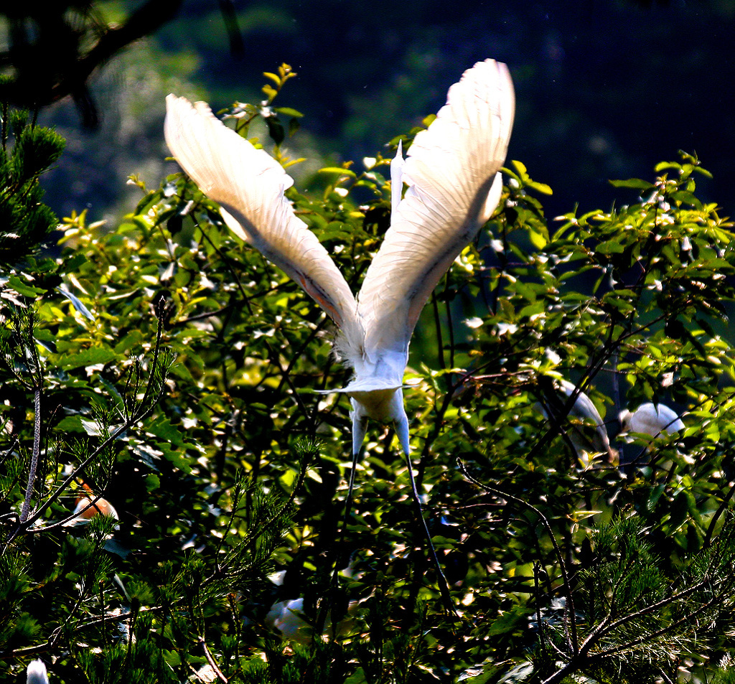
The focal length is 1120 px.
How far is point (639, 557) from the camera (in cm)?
138.2
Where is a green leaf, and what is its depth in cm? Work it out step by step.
Pixel: (87, 358)
Opposite edges: (59, 364), (115, 353)
Size in the image = sqrt((115 - 59)^2 + (364 - 353)^2) = 57 px
Real size ≈ 8.0 cm
Depth = focal length * real size / size in the image = 1120 * 8.0 / 57 = 157.2 cm
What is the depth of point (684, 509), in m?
1.660
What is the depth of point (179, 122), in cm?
179.4
